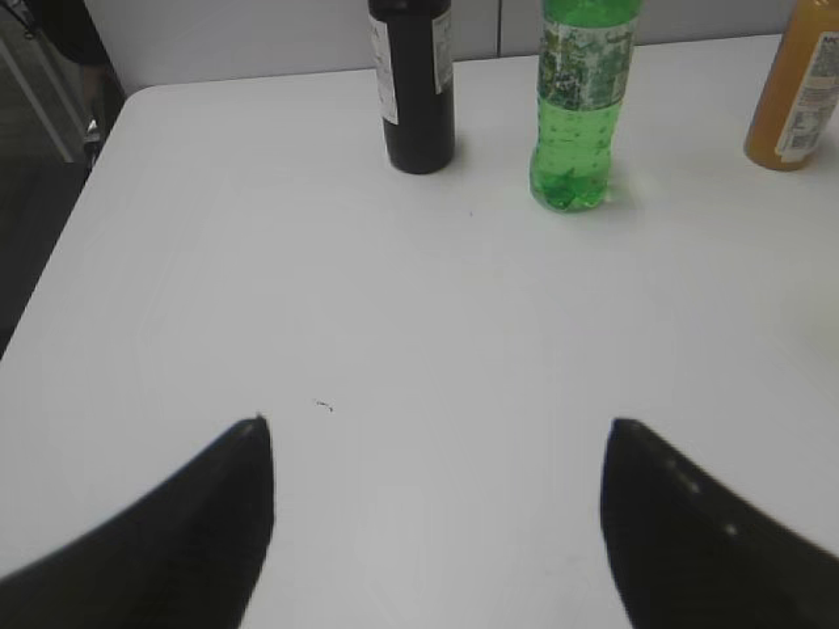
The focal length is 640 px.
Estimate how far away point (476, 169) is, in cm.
51.7
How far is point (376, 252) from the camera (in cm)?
45.7
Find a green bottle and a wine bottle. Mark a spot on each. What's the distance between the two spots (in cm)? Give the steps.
Green bottle: at (586, 33), depth ≈ 37.9 cm
Wine bottle: at (412, 29), depth ≈ 43.5 cm
Difference in the image plane ≈ 10.6 cm
Depth difference = 43.5 - 37.9 = 5.6 cm
Straight-line distance = sqrt(difference in the image plane^2 + depth difference^2) = sqrt(10.6^2 + 5.6^2) = 12.0 cm
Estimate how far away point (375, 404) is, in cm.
37.3
